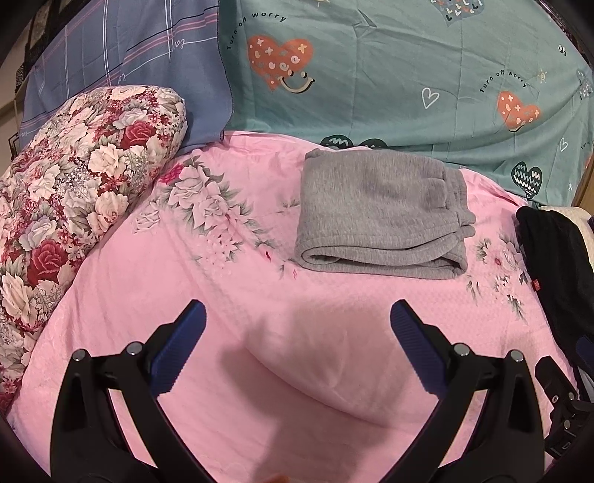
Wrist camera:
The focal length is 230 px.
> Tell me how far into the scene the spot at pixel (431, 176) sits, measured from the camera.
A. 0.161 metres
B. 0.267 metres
B. 0.267 metres
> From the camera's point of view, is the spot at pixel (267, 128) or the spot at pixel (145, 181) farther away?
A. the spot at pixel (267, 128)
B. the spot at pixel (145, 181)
A. the spot at pixel (267, 128)
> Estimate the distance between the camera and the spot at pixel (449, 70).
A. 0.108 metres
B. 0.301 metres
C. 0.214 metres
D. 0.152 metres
B. 0.301 metres
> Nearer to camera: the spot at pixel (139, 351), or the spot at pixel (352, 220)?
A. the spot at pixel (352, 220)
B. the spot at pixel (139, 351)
B. the spot at pixel (139, 351)
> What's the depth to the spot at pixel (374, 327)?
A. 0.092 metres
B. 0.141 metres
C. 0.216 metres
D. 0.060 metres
C. 0.216 metres
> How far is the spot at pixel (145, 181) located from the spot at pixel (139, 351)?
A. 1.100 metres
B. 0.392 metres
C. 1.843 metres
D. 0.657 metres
B. 0.392 metres
